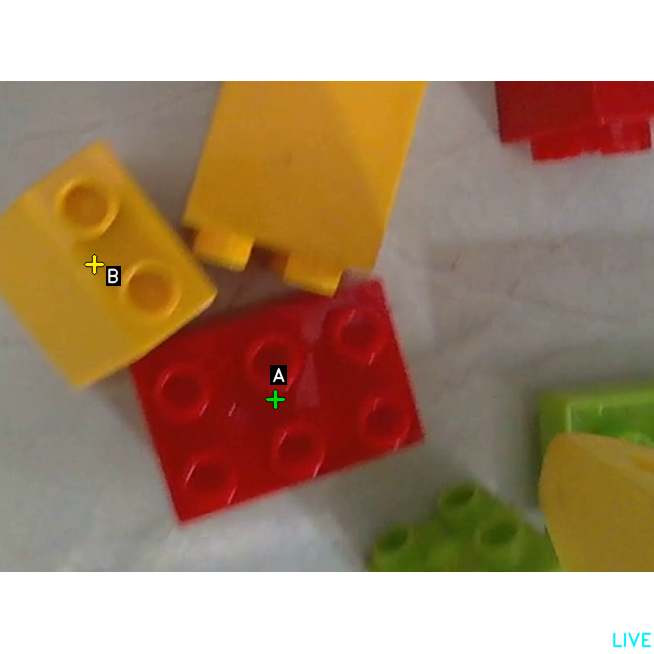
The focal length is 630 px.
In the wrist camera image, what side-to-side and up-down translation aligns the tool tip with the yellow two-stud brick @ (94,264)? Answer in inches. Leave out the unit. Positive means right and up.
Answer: -0.9, +1.0
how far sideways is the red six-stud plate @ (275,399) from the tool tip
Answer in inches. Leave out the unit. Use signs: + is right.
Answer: +0.2
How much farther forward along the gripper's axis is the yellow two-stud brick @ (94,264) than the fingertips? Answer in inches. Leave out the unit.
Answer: 0.7
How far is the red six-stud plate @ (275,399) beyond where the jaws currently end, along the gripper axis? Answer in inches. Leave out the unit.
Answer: 0.7
